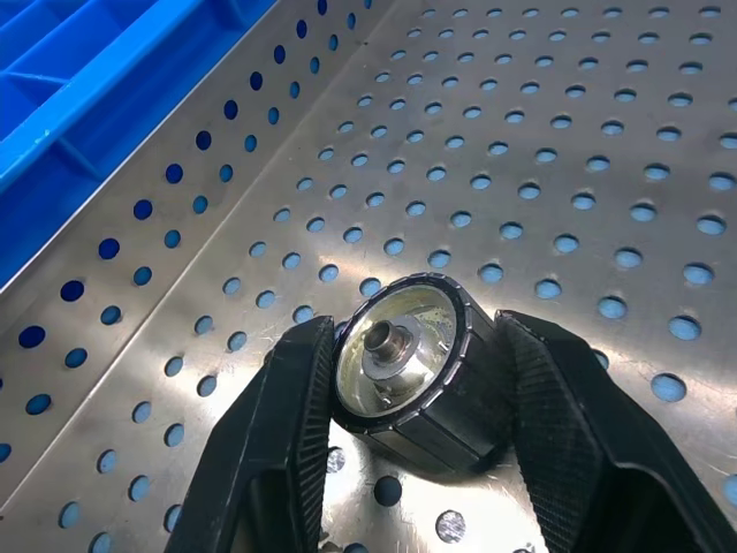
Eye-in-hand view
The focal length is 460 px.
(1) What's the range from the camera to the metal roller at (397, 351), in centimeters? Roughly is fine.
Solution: 9
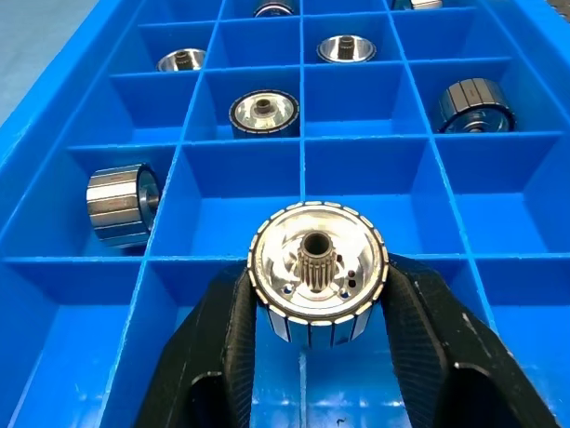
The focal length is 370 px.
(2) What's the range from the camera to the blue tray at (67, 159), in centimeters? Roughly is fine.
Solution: 15
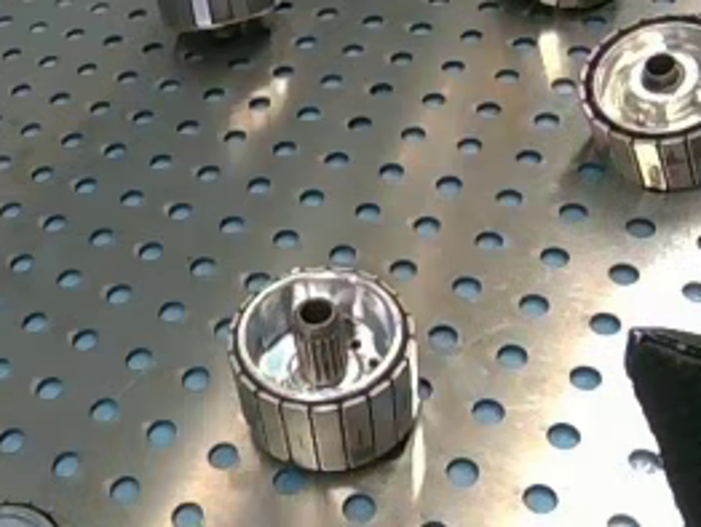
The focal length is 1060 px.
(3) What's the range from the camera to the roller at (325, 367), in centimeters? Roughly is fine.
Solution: 21
